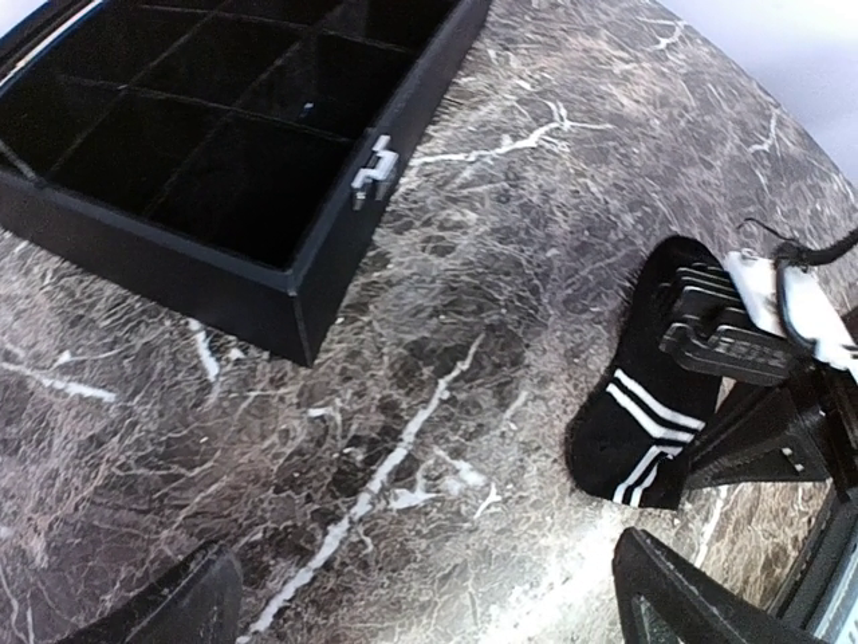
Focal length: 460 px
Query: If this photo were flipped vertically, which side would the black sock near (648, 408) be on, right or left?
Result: right
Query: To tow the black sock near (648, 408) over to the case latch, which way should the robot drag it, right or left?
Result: left
